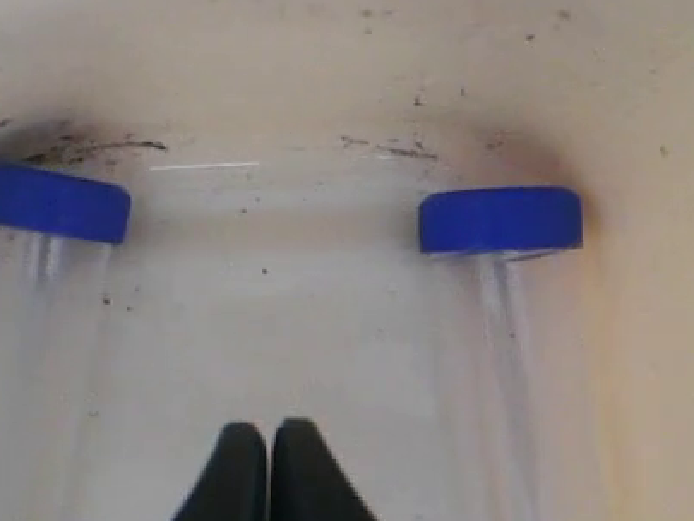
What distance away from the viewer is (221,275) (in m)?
0.202

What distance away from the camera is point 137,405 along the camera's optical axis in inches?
7.86

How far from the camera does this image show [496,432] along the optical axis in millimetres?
205

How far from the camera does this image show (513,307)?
0.677ft

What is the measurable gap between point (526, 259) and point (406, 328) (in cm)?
3.3

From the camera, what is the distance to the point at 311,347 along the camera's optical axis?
202mm

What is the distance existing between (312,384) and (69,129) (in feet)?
0.268

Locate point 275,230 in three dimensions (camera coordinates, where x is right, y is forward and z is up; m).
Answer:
(-0.017, 0.204, 0.007)

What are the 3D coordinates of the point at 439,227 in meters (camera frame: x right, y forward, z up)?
(0.022, 0.201, 0.008)

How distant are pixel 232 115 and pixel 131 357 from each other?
63 mm

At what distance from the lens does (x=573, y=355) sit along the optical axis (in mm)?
206

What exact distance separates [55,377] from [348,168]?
8.7 centimetres

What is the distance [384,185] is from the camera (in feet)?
0.672

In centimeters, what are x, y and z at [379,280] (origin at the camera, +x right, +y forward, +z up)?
(0.8, 20.4, -0.5)

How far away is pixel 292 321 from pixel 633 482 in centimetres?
8.8

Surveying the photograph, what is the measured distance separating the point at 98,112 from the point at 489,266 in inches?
3.83

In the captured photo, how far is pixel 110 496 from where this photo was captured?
0.198 meters

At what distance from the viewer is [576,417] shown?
20.6 cm
